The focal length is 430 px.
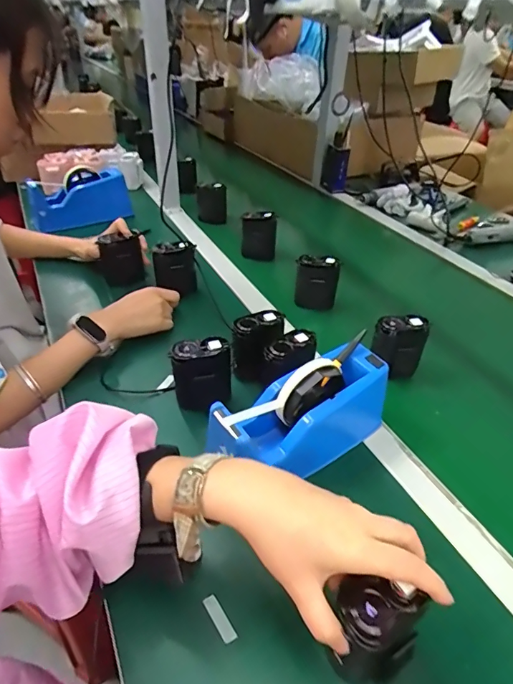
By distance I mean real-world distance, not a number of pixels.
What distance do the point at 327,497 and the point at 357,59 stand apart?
3.984 feet

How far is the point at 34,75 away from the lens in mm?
541

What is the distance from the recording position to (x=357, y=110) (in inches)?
47.21

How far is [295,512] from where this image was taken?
28.4 cm

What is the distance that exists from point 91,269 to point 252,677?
633 millimetres

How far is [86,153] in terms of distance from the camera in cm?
110.6

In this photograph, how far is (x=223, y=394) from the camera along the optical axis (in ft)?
1.77

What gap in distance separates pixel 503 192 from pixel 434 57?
56.9 centimetres

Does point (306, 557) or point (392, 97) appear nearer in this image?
point (306, 557)

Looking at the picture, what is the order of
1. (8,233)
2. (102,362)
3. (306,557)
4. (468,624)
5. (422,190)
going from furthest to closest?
(422,190) → (8,233) → (102,362) → (468,624) → (306,557)

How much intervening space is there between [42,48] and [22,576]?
1.893 feet

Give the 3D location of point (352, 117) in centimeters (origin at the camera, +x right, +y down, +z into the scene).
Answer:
(26.6, -61.8, 118.6)

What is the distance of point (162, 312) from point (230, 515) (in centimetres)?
39.0

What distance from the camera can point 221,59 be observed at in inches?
93.82

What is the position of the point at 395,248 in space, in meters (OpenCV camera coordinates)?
(0.367, -0.248, 1.138)

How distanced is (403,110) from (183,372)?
1079 millimetres

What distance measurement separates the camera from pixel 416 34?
113.5 cm

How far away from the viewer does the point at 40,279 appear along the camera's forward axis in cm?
76.8

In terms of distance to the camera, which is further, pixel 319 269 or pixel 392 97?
pixel 392 97

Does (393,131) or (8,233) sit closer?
(8,233)

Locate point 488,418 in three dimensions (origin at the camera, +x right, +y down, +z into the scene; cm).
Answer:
(55.5, 18.2, 102.6)

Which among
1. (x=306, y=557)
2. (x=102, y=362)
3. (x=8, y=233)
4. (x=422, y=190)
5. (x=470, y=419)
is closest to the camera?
(x=306, y=557)

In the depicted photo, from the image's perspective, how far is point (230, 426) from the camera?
0.39 m
